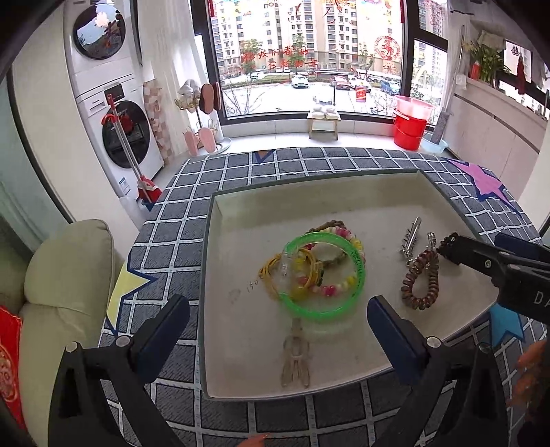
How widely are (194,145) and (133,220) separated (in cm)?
86.7

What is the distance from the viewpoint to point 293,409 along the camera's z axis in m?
0.115

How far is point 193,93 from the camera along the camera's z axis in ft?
4.080

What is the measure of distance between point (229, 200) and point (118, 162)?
1295 millimetres

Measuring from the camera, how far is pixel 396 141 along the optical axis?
1.571m

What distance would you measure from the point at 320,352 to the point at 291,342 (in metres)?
0.024

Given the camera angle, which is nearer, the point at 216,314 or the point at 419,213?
the point at 216,314

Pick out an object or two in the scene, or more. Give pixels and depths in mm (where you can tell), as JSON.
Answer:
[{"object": "clear clip", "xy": [296, 357]}, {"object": "brown spiral hair tie", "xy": [421, 280]}, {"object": "shallow beige tray", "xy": [240, 213], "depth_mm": 250}, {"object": "cream sofa", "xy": [66, 274]}, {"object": "red bucket", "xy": [410, 127], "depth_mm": 1358}, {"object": "silver hair clip", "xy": [409, 238], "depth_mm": 198}]

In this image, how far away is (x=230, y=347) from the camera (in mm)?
150

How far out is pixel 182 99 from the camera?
1.286 metres

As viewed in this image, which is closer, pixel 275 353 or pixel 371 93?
pixel 275 353

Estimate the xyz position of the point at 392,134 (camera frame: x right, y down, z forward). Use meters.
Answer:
(1.116, -0.973, 1.677)

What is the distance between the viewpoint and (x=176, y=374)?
0.441 feet

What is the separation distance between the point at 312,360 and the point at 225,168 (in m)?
0.312

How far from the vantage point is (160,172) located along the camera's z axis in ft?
5.043

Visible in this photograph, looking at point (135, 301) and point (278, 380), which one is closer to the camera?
point (278, 380)

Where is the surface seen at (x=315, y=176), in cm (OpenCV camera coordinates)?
(4.5, -7.0, 24.3)

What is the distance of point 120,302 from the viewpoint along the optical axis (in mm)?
182
